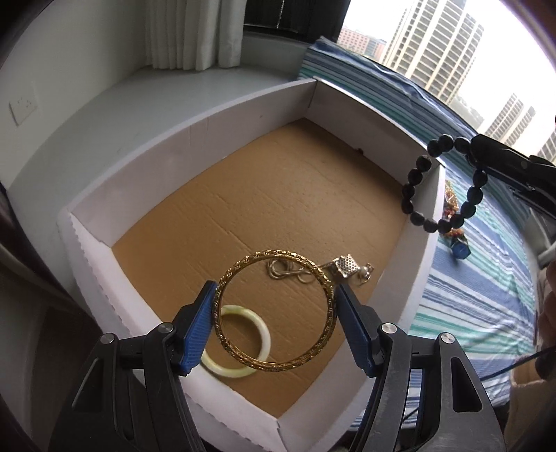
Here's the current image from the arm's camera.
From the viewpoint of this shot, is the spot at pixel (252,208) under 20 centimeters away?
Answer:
no
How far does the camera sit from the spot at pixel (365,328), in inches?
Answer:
Close to 2.9 inches.
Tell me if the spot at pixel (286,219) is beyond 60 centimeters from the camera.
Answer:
no
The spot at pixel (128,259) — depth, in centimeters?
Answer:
22.4 centimeters, roughly.
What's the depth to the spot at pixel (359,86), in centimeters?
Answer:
That's 50.7 centimeters.
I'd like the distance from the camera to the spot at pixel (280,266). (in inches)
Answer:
Close to 10.0 inches.
